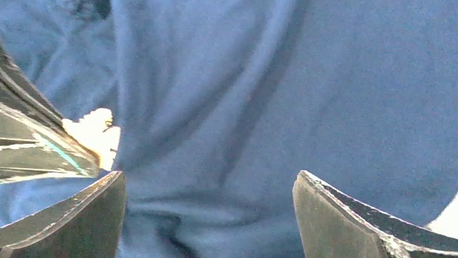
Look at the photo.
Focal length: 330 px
> You're trying to reach the clothing at (338, 67). Move left or right? Tell me briefly.
Hmm, right.
> Depth to the clothing at (338, 67), please. Roughly is fine. Tell me briefly.
Roughly 24 centimetres from the viewpoint.
